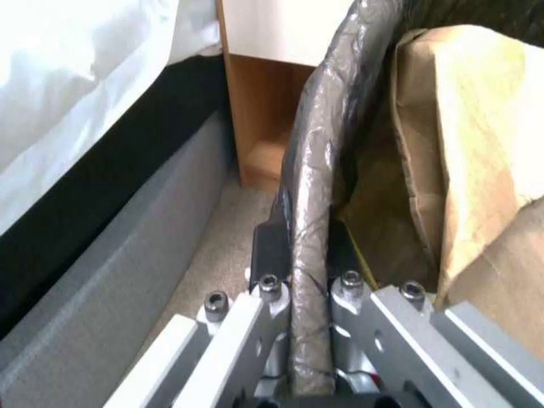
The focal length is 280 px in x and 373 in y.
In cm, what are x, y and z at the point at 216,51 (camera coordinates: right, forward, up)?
(-10.1, 53.3, 22.3)

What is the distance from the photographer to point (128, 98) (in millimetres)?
349

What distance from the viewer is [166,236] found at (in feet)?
1.700

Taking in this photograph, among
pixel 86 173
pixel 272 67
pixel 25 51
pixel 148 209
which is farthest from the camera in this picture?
pixel 272 67

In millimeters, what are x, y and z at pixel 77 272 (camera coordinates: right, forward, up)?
(-275, 394, -72)

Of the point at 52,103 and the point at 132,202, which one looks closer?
the point at 52,103

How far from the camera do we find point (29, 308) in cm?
35.8

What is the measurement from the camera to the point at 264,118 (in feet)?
2.395

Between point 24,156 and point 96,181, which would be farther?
point 96,181

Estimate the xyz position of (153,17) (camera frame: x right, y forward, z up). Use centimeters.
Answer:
(-14.1, 33.7, 17.4)

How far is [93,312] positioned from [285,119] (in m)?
0.581

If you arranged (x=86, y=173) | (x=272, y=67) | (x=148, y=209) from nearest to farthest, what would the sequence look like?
(x=86, y=173) → (x=148, y=209) → (x=272, y=67)

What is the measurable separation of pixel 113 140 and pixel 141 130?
5.2 centimetres

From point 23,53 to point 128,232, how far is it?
228mm

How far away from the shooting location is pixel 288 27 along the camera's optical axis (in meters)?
0.470

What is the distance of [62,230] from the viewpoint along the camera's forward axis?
14.34 inches

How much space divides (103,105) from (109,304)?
230 mm

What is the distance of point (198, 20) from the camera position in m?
0.479

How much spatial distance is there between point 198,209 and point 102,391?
0.300 meters

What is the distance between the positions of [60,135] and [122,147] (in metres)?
0.104

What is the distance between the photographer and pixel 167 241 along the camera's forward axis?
525 mm

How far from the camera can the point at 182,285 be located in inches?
22.87

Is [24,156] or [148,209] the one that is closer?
[24,156]
